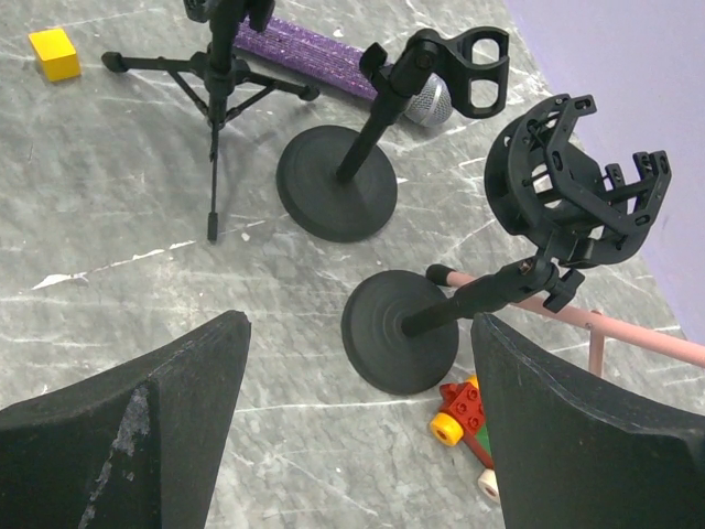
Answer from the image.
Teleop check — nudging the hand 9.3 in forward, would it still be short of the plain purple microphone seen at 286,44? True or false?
true
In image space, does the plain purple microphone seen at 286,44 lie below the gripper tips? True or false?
False.
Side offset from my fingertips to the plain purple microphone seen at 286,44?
About 7.8 cm left, I think.
